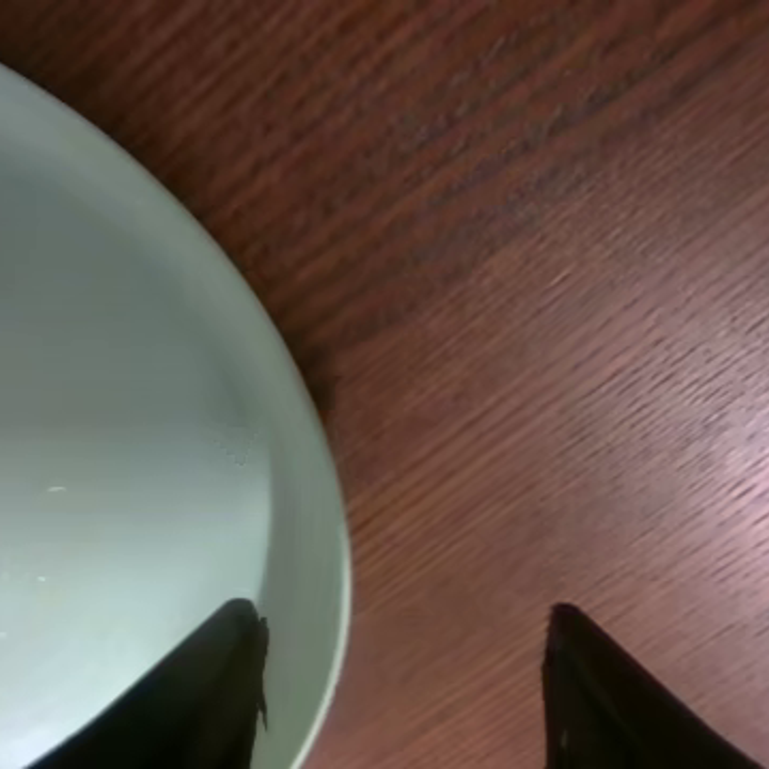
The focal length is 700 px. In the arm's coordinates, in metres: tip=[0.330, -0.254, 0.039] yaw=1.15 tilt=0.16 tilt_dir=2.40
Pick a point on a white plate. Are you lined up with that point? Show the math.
White plate: at (26, 462)
Going straight down, the gripper lands at: (387, 497)
Gap right in the picture ≈ -0.069 m
Gap up in the picture ≈ 0.009 m
Picture right, in the arm's axes = (cos(yaw), sin(yaw)) = (cos(1.15), sin(1.15)) = (0.408, 0.913)
Picture up, in the arm's axes = (-sin(yaw), cos(yaw)) = (-0.913, 0.408)
Move = gap right × picture right + gap up × picture up = -0.069 × (0.408, 0.913) + 0.009 × (-0.913, 0.408) = (-0.036, -0.059) m
Goal = tip + move = (0.330, -0.254) + (-0.036, -0.059) = (0.294, -0.313) m
Length of the move = √((-0.036)² + (-0.059)²) = 0.069 m
Lined up (within 0.02 m)? 0.069 ≥ 0.02, so no
